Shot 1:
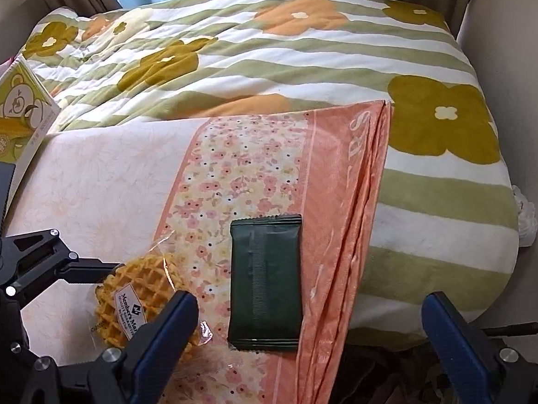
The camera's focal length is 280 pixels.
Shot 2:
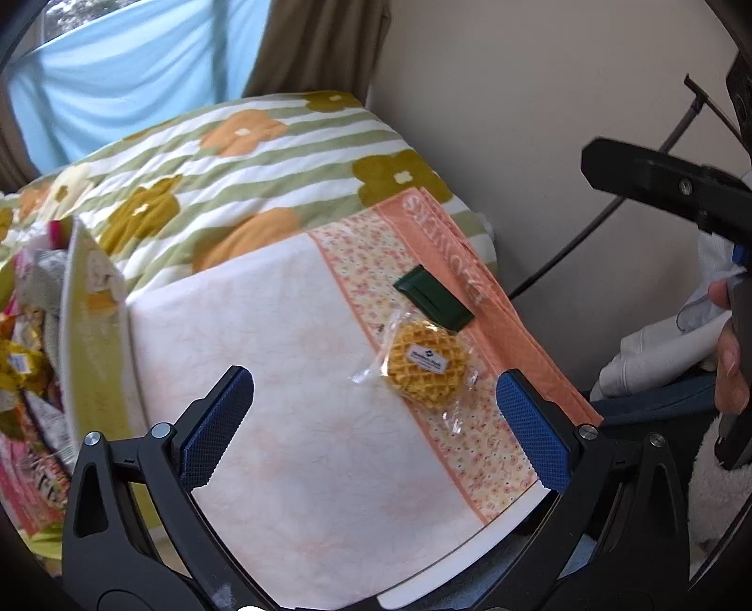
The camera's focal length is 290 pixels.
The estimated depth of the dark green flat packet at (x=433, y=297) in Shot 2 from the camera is 34.0 centimetres.
